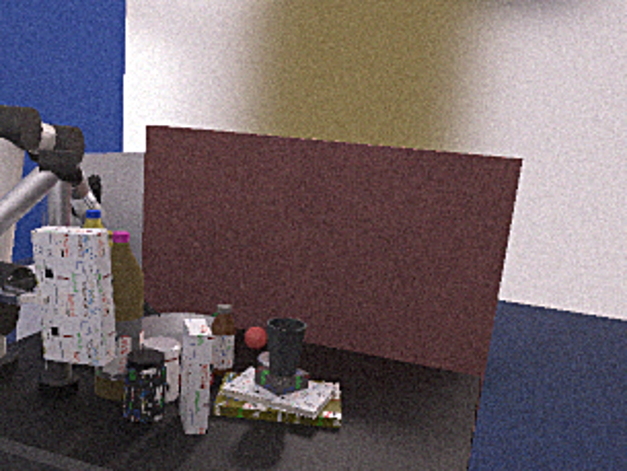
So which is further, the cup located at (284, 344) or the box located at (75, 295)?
The cup

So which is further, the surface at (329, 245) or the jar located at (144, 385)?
The surface at (329, 245)

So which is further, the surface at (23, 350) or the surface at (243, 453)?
The surface at (23, 350)

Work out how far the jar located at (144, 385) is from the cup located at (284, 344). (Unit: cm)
26.5 centimetres

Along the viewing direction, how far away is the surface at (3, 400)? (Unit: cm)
111.2 centimetres

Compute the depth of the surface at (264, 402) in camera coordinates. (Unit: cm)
116.2 centimetres

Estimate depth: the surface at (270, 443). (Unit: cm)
106.5 centimetres

